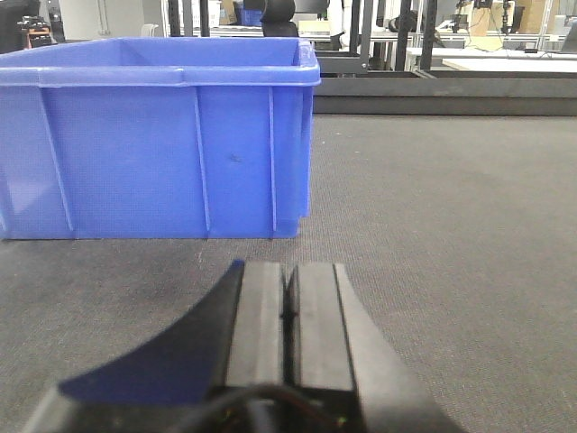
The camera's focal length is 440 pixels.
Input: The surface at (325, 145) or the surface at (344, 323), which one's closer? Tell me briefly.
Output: The surface at (344, 323), it seems.
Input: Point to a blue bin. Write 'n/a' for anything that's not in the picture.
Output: (154, 145)
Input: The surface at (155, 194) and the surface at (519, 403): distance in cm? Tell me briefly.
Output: About 32.7 centimetres apart.
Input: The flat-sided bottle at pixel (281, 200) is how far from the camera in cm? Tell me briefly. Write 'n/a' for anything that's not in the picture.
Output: n/a
